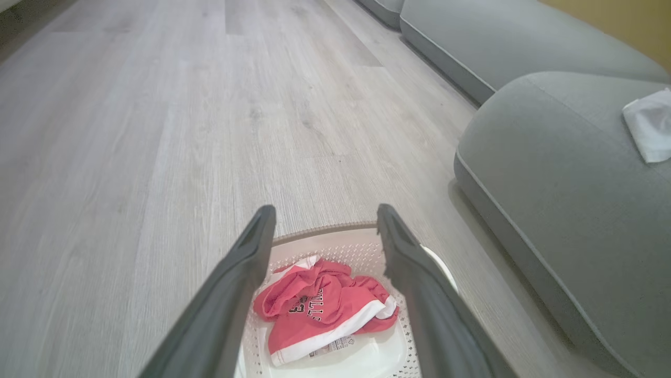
Checking: how far is point <293, 302> from my camera right now? Report lengths in m. Format: JSON
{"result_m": 0.424}

Guess how far the basket at <336, 244> is from the lens. Report lengths in m. Format: JSON
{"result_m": 0.449}

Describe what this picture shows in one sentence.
Two dark gripper fingers reach over a pale perforated basket holding a red and white garment, on a wood-look floor beside a grey sofa.

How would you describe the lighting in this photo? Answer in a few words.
Bright, soft and slightly hazy

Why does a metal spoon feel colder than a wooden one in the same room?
Metal conducts heat away from your hand faster than wood does.

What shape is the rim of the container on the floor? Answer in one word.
Rounded

Quick check: how far is the basket at <336, 244> from point <293, 302>? Report lengths in m. Format: JSON
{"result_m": 0.118}

Next: point <565, 261> or point <612, 74>, which is closer to the camera? Format: JSON
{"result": "point <565, 261>"}

